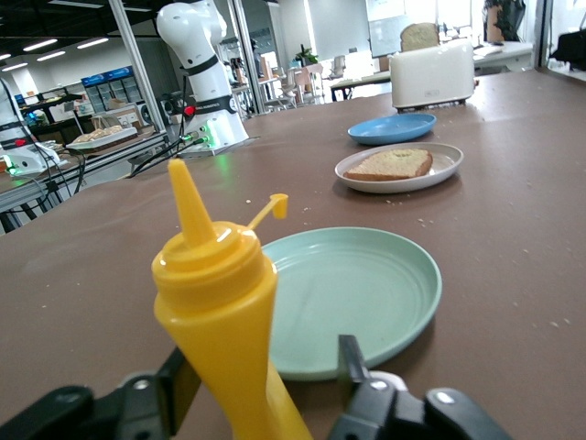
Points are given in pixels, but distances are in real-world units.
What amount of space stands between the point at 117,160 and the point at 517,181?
172.9 centimetres

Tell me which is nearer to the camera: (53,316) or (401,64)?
(53,316)

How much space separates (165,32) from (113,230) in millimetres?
587

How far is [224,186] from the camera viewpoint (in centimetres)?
72.4

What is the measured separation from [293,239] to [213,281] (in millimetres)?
288

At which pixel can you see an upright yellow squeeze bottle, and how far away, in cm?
(215,313), 10.7 cm

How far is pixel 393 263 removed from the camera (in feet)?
1.097

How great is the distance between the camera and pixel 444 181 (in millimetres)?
519

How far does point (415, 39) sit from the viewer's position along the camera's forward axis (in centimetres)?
104.2

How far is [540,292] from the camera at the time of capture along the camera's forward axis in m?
0.278

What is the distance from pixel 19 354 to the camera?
34.1cm

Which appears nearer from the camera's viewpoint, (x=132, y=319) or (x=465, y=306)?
(x=465, y=306)

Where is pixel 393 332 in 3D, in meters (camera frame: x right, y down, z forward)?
(0.071, 0.080, 0.255)

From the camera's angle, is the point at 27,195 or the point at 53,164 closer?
the point at 27,195

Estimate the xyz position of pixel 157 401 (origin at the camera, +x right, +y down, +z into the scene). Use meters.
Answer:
(-0.041, 0.054, 0.105)

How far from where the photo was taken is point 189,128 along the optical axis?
1.094 meters

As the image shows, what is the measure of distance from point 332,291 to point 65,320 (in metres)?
0.291

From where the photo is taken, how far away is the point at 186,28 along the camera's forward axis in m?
0.914
